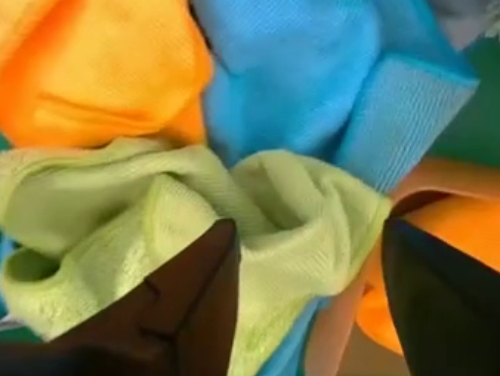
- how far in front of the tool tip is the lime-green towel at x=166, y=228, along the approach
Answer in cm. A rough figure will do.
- 9 cm
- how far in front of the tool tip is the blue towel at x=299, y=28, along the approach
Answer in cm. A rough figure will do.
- 11 cm
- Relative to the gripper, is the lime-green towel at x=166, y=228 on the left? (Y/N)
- Y
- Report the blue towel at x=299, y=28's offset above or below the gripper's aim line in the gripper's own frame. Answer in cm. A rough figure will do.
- up 4 cm
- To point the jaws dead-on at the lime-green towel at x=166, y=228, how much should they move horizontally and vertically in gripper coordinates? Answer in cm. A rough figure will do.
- left 6 cm and down 5 cm
